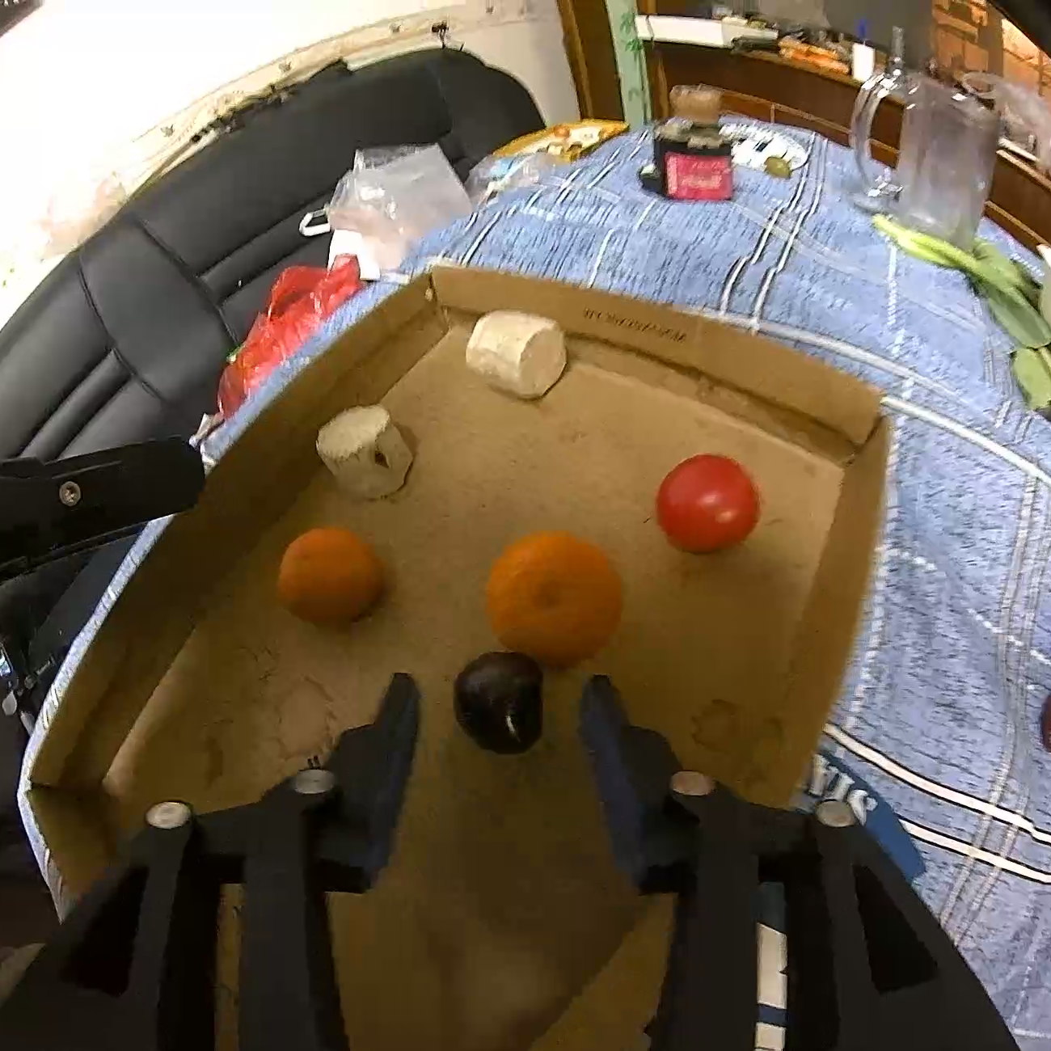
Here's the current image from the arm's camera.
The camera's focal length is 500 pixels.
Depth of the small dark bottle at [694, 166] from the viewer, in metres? 0.232 metres
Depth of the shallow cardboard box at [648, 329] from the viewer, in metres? 0.166 metres
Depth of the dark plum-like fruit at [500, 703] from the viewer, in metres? 0.120 metres
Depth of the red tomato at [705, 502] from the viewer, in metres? 0.133 metres
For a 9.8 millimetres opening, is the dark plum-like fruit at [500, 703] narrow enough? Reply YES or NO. NO
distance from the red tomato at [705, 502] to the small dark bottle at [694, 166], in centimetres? 26.9 centimetres
